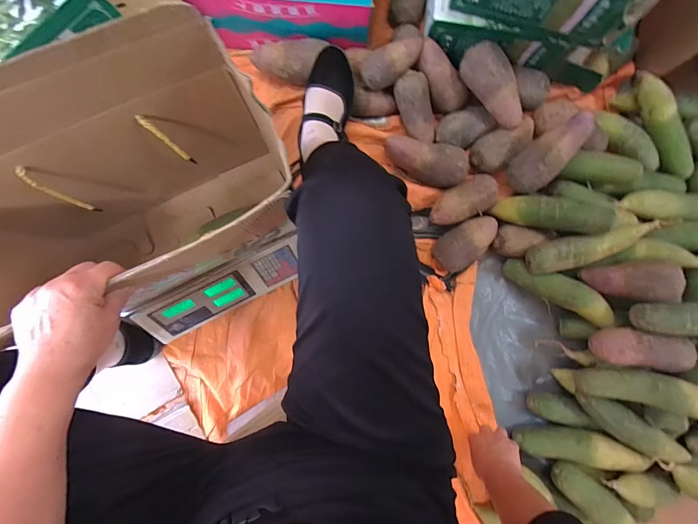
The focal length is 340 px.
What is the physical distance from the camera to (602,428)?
623 mm

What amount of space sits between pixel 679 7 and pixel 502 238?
21.76 inches

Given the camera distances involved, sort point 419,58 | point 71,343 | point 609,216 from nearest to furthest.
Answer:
point 71,343, point 609,216, point 419,58

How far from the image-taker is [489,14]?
22.63 inches

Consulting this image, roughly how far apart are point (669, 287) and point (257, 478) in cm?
69.6

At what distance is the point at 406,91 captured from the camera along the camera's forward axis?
64.2 centimetres

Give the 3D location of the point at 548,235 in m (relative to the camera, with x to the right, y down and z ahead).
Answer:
(0.390, -0.051, 0.664)

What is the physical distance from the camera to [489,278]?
716mm

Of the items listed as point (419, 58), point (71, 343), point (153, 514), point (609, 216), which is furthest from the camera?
point (419, 58)

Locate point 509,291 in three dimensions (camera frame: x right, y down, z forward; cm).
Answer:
(34.0, 6.2, 71.8)

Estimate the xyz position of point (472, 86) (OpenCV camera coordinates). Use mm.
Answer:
(231, -328, 637)

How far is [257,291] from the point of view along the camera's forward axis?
0.675m

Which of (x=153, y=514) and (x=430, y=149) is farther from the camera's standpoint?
(x=430, y=149)

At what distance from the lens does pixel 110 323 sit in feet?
1.072

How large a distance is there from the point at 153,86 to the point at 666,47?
923mm

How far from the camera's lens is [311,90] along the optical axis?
2.018 ft

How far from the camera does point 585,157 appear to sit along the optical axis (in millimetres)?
664

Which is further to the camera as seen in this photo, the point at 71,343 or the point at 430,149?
the point at 430,149

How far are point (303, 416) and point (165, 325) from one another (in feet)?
1.346

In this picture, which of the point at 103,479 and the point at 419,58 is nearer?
the point at 103,479

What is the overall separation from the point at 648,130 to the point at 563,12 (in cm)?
35.0

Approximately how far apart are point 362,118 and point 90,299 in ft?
1.885

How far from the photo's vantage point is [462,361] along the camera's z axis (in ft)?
2.273
